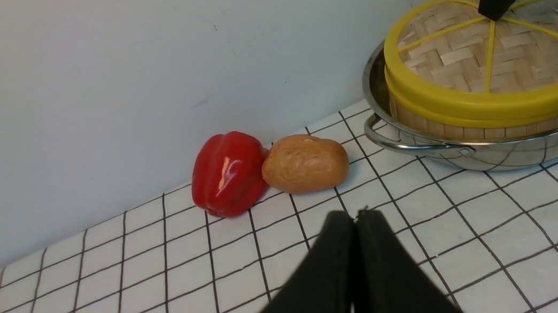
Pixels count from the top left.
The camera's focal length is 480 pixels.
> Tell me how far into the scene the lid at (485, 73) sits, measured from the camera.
456 millimetres
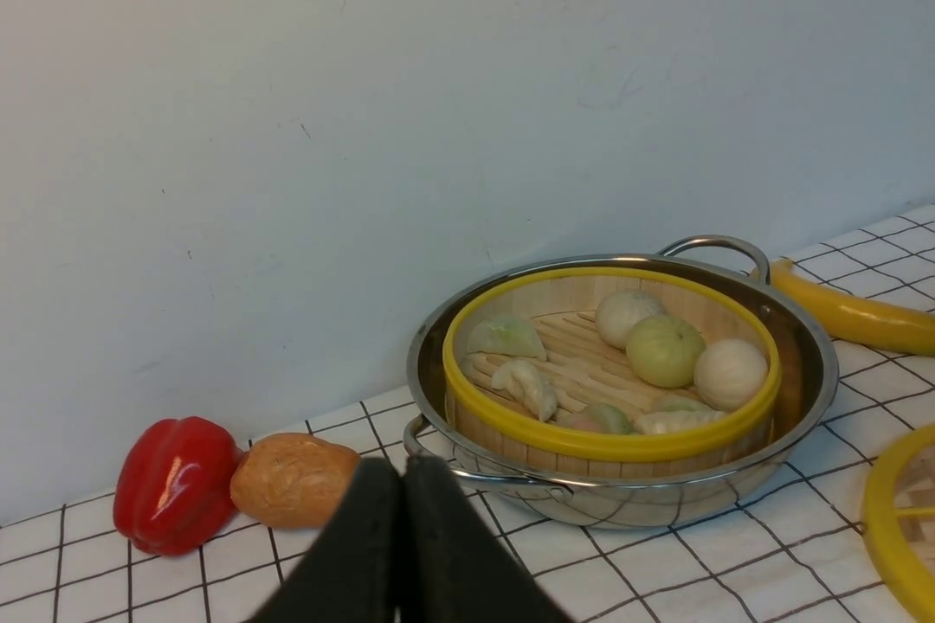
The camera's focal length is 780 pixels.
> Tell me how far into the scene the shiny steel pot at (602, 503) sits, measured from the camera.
457 millimetres
